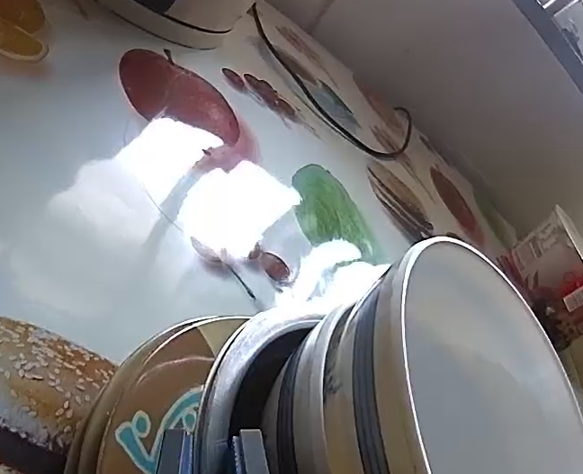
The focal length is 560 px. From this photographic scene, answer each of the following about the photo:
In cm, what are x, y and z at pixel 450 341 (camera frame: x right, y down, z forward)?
(4.6, 2.9, 15.4)

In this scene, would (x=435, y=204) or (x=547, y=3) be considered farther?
(x=547, y=3)

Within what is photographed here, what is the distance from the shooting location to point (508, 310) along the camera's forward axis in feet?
0.527

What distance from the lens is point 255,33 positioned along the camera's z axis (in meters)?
0.473

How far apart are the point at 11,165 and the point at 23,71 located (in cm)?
6.4

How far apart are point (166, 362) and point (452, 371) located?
83 millimetres

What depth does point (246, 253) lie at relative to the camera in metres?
0.268

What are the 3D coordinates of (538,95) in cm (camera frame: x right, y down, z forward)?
(32.1, -18.7, 65.0)

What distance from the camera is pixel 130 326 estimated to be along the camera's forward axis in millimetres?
194

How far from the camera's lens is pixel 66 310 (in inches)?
6.99

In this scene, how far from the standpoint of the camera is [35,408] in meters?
0.149

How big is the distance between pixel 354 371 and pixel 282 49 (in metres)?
0.434

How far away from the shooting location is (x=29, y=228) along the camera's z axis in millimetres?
185

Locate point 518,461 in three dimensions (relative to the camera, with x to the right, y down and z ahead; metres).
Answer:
(0.066, 0.060, 0.137)

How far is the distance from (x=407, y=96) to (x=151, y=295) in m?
0.527

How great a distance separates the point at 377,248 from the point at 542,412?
231 millimetres

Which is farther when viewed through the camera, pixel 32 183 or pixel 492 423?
pixel 32 183

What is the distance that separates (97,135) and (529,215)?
27.05 inches

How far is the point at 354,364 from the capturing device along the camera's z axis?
0.107 metres

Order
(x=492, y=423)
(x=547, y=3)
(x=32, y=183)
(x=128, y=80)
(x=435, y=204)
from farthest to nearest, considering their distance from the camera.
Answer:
(x=547, y=3), (x=435, y=204), (x=128, y=80), (x=32, y=183), (x=492, y=423)

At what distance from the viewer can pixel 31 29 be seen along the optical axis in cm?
25.3

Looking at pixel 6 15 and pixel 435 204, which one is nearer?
pixel 6 15

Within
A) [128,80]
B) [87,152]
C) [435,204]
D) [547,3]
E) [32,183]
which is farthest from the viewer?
[547,3]
